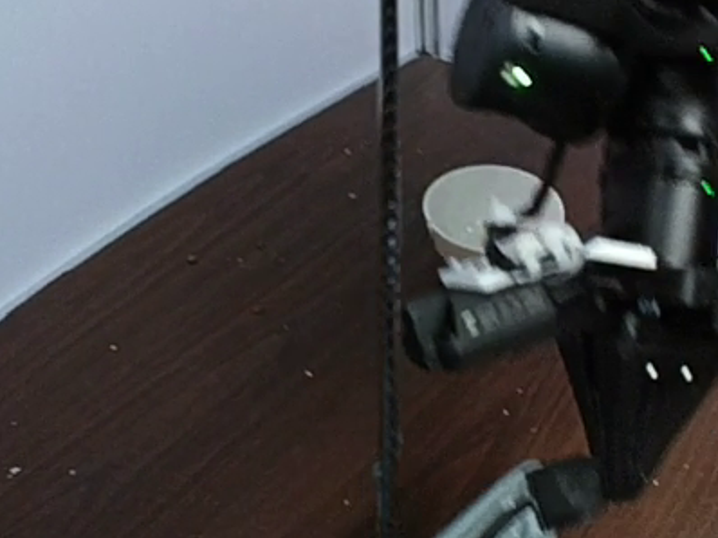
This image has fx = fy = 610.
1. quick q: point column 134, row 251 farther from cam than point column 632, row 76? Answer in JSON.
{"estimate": true}
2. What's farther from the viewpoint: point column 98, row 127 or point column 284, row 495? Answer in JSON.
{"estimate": "point column 98, row 127"}
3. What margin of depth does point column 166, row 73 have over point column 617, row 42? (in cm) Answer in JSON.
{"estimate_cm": 40.7}
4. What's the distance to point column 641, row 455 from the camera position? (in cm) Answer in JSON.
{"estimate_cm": 22.8}
